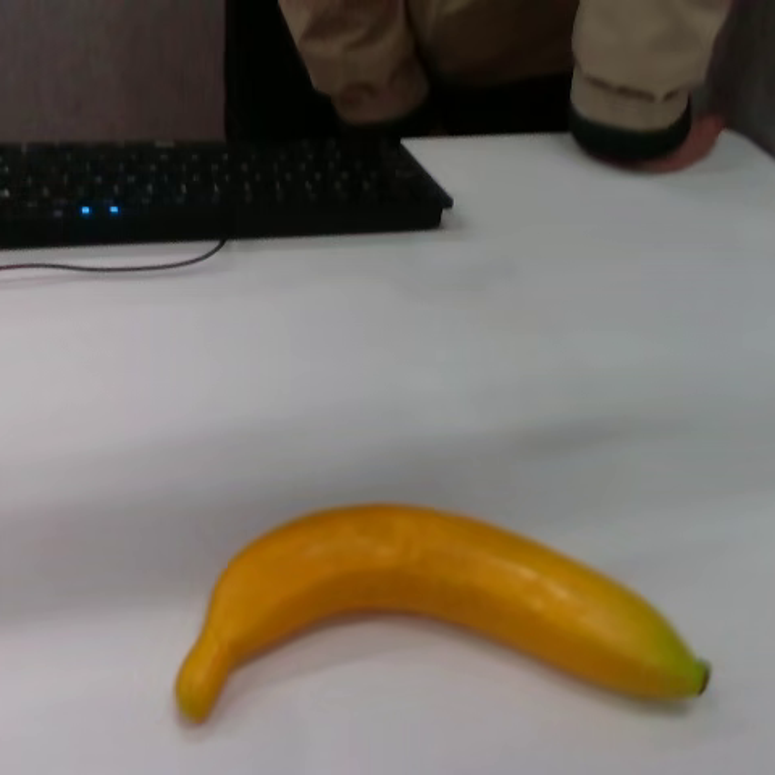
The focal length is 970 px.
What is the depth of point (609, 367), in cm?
53.4
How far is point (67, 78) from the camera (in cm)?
133.9
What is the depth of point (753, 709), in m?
0.38
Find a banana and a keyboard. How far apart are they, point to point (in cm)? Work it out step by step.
Banana: pixel (454, 569), depth ≈ 36.9 cm
Keyboard: pixel (34, 194), depth ≈ 55.3 cm
Gap in the image plane ≈ 29.3 cm
Depth gap = 55.3 − 36.9 = 18.4 cm
Total distance = √(gap in the image plane² + depth gap²) = √(29.3² + 18.4²) = 34.6 cm
